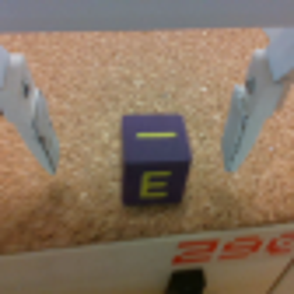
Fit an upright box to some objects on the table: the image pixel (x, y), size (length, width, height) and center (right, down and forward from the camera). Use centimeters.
purple letter cube: [155, 148], [3.4, 3.3, 3.7], [0.3, 0.9, 20.1] cm

